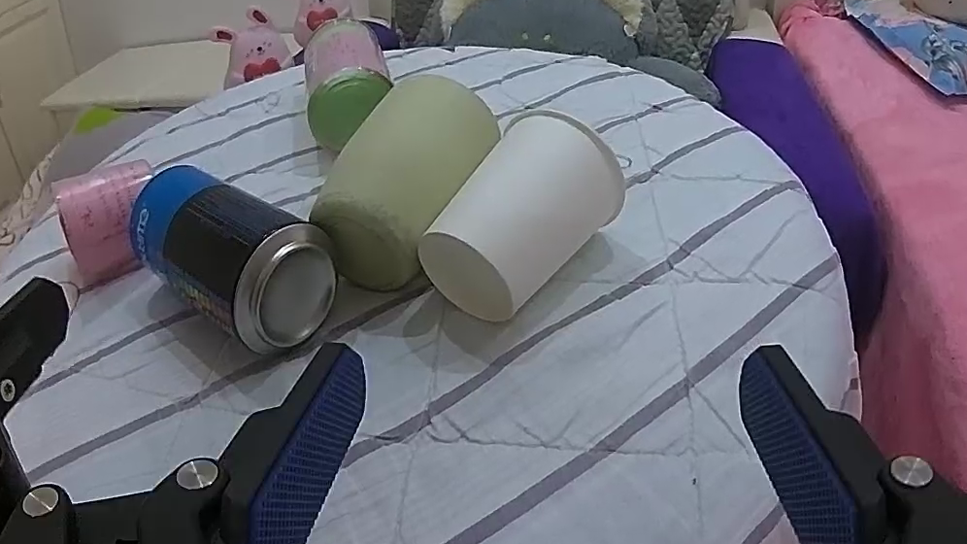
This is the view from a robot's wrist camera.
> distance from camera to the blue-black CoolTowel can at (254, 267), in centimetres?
22 centimetres
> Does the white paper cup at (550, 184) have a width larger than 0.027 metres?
Yes
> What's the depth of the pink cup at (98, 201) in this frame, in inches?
10 inches
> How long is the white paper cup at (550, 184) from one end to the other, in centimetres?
10 centimetres
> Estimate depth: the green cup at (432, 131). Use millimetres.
297 millimetres
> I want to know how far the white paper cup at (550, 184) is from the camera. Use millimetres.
263 millimetres
